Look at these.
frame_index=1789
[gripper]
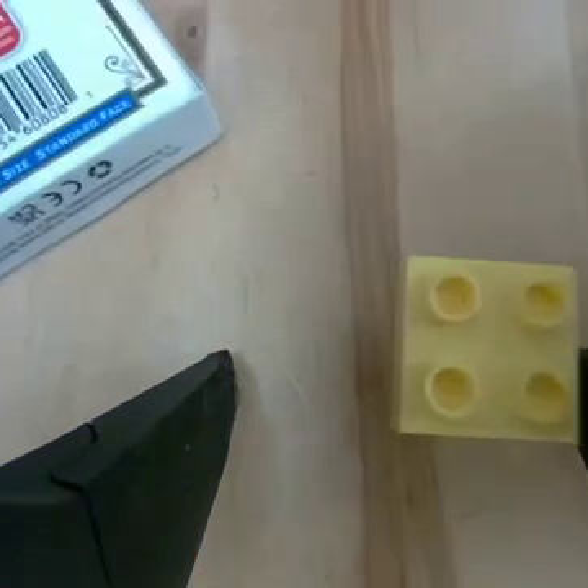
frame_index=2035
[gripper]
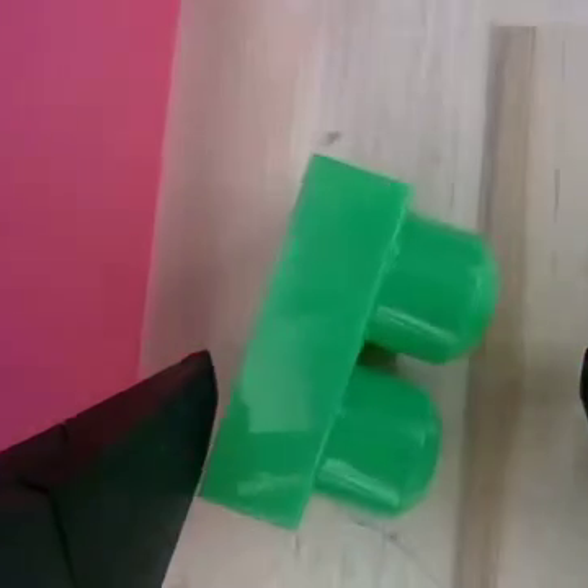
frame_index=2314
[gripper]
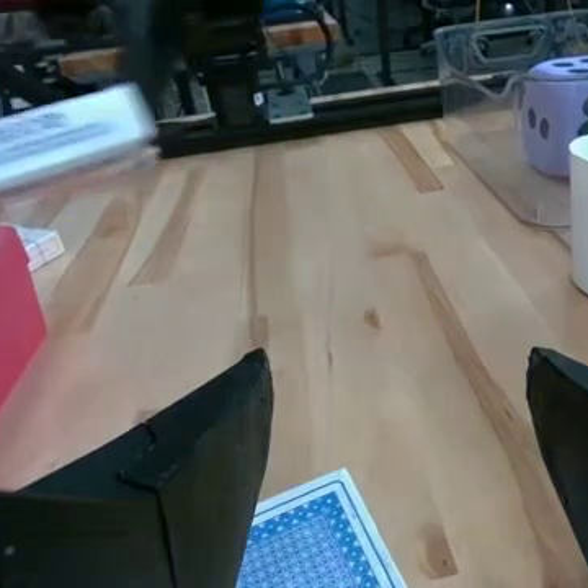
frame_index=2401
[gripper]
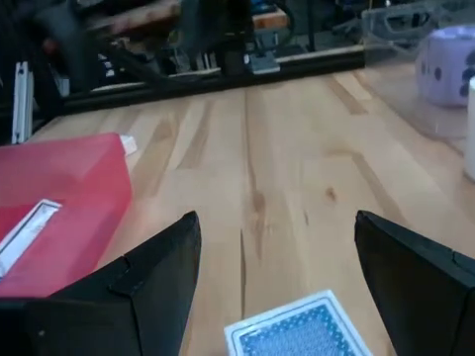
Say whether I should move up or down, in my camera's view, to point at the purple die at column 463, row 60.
up
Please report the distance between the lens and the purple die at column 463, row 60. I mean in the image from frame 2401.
36.2 centimetres
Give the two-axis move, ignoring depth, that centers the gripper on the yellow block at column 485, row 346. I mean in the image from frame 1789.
right: 1.1 centimetres, up: 1.5 centimetres
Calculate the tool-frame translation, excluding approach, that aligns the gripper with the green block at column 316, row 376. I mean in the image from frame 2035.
left: 1.8 centimetres, up: 1.1 centimetres
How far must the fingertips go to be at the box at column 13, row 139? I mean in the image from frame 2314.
14.4 centimetres
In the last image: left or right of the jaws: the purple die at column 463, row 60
right
